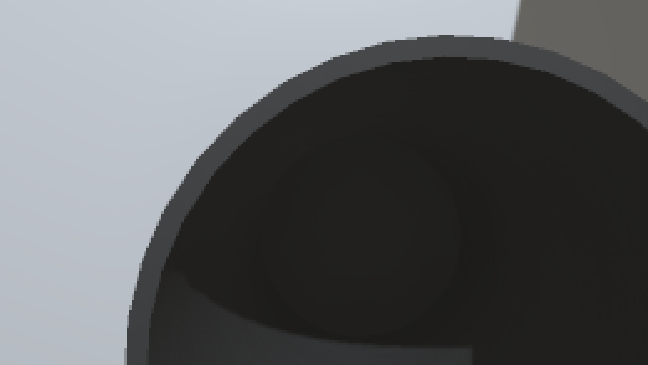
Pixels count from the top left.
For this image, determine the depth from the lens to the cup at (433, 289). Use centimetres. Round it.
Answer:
20
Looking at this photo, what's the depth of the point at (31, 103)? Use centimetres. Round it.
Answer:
19
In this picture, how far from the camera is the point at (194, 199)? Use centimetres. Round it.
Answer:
9
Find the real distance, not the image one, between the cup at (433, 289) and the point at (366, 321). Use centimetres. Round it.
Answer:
2
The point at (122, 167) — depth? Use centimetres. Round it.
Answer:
19
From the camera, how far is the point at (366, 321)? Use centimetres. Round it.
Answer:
20
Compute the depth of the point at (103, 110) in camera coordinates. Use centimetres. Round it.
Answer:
19
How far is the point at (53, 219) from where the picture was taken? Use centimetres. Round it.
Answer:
19
